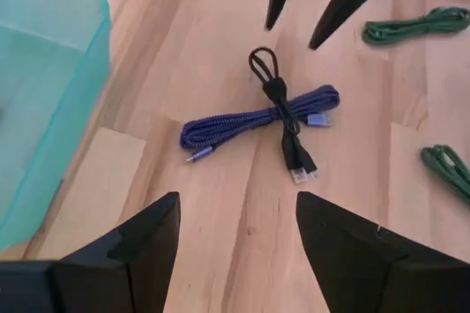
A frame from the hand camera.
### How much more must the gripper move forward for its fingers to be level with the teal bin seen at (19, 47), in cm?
16.7 centimeters.

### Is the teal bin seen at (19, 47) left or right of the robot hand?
Left.

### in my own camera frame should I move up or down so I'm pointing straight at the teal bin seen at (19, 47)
Up.

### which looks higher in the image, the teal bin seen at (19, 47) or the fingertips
The teal bin seen at (19, 47).

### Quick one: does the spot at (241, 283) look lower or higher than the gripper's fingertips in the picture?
Lower.

